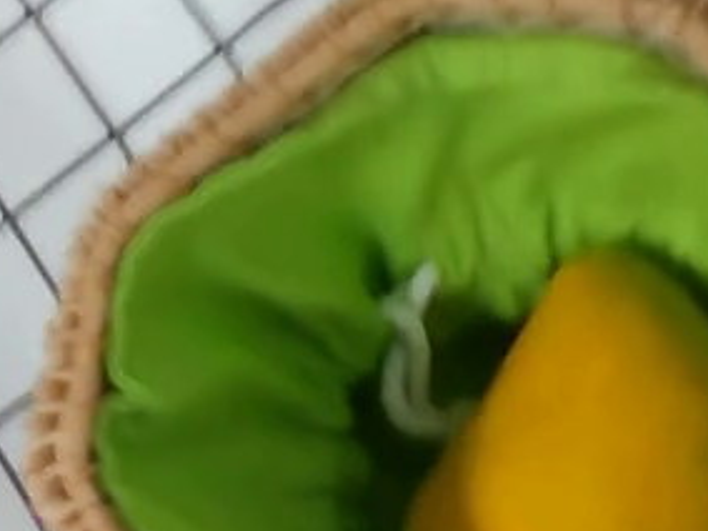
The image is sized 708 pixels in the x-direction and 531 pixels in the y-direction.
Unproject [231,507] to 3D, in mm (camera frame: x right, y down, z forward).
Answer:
(-26, 51, 315)

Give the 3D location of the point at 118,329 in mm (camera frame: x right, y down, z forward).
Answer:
(-46, 12, 292)

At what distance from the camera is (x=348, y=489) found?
1.176 feet

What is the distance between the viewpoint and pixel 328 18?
305mm

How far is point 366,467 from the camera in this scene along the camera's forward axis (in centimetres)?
36.7

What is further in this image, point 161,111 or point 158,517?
point 161,111

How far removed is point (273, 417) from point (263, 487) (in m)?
0.017

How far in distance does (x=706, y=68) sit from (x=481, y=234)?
0.082 meters

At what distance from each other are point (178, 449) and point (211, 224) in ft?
0.154

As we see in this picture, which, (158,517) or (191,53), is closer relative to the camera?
(158,517)

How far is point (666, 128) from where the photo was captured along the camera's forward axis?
30.6cm

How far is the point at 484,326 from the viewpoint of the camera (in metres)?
0.372

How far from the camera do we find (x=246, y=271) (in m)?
0.327

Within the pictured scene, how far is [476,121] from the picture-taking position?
0.324 metres

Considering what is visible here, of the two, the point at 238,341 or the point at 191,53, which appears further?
the point at 191,53

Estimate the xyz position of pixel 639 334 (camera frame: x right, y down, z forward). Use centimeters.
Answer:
(5.9, 1.4, 31.3)

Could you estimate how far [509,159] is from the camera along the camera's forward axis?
13.29 inches

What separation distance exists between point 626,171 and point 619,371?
4.4cm

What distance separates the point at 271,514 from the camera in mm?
328

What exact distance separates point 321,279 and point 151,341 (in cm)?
5.5

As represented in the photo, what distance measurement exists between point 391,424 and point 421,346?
0.023 meters
